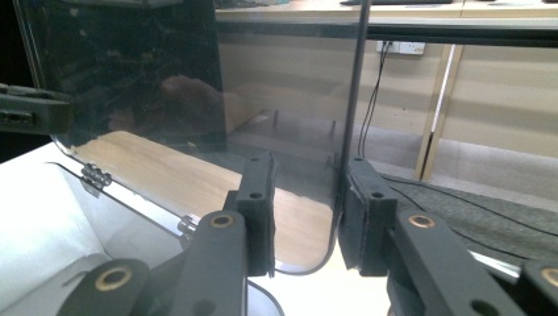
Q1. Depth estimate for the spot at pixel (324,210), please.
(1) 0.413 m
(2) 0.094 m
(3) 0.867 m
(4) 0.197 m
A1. 2

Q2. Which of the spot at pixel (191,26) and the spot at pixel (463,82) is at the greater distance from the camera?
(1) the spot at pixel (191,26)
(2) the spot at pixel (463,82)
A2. 2

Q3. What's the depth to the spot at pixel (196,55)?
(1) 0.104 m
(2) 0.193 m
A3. 1

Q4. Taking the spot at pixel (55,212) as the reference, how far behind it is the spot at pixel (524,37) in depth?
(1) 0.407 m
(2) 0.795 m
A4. 1

